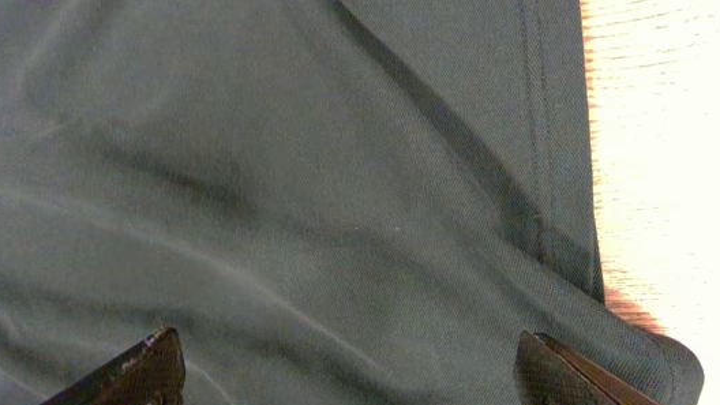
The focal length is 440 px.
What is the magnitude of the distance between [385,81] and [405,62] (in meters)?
0.011

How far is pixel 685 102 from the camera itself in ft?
0.495

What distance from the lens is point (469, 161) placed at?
17.3cm

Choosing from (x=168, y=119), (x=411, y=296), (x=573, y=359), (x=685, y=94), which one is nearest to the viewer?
(x=573, y=359)

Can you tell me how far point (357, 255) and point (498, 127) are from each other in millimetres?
78

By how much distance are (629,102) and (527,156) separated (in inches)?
1.53

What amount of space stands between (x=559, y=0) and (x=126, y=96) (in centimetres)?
19.5

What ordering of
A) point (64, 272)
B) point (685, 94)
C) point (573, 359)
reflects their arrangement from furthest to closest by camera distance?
point (64, 272) > point (685, 94) > point (573, 359)

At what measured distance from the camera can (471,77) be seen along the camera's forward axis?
6.62 inches

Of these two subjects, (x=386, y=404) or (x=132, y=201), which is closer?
(x=386, y=404)

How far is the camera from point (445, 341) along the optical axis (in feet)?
0.607

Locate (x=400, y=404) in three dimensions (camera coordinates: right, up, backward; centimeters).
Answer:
(1.8, -8.8, -19.4)

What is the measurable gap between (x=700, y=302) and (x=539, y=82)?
0.321ft

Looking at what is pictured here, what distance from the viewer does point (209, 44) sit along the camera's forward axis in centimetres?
19.6

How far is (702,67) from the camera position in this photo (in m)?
0.148

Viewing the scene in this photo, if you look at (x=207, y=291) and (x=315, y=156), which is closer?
(x=315, y=156)

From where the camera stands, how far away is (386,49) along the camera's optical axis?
0.175m

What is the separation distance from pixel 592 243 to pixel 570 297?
22 mm

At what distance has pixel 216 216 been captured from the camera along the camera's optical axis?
207 mm

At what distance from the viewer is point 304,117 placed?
0.189 metres

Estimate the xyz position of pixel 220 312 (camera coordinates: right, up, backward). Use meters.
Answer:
(-0.067, -0.053, -0.214)

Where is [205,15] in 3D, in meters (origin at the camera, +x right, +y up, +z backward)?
(-0.069, 0.084, -0.195)

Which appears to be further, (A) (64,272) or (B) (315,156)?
(A) (64,272)
